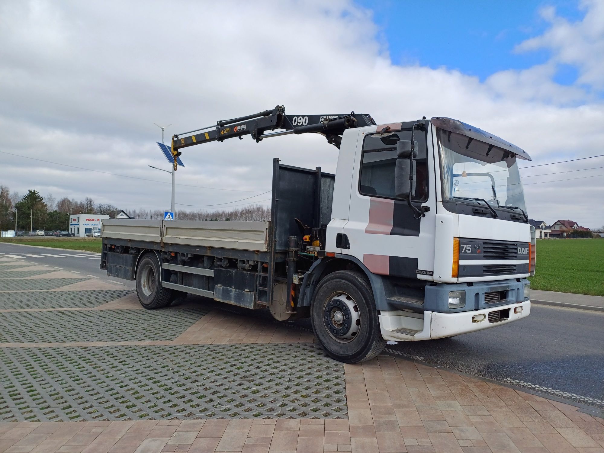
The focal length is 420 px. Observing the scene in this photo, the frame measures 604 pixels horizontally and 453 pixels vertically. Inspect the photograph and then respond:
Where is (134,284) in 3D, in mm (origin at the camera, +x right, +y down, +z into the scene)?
(-5081, 1755, 12859)

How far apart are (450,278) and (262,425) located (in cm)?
220

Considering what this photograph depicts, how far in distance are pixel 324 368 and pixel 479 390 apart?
5.27 feet

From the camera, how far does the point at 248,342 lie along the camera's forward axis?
5926 mm

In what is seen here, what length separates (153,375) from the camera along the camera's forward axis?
4590 mm

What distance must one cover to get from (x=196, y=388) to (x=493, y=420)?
2.72 meters

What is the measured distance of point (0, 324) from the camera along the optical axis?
7.07 meters

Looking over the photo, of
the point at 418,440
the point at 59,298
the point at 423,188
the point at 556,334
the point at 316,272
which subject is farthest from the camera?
the point at 59,298

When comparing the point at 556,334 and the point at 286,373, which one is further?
the point at 556,334

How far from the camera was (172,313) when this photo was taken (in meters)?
7.95

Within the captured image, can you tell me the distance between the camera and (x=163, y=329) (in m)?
6.68

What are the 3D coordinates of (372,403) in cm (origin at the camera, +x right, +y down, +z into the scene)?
(63, 160, 383)

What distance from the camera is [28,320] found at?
7324 millimetres

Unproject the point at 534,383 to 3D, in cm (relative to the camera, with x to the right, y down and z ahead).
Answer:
(248, 167, 450)

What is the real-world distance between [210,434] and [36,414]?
5.48 feet

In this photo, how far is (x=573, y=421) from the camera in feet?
11.5

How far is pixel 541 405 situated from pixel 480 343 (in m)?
2.35

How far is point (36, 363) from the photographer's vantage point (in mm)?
5023

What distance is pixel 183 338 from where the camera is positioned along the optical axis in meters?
6.11

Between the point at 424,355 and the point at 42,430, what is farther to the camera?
the point at 424,355

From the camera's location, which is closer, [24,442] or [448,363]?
[24,442]

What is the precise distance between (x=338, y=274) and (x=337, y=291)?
0.69 ft

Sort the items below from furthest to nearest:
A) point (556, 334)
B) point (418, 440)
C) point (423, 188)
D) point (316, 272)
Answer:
point (556, 334), point (316, 272), point (423, 188), point (418, 440)
